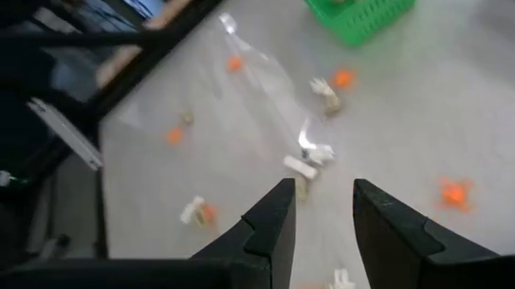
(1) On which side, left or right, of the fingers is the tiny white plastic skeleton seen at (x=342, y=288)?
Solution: right
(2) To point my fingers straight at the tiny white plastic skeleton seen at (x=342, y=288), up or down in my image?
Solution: down
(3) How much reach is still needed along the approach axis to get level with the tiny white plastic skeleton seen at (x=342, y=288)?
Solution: about 9.2 cm
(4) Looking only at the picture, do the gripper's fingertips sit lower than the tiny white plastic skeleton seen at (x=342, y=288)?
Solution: no
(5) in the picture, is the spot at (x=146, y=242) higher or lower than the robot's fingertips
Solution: lower
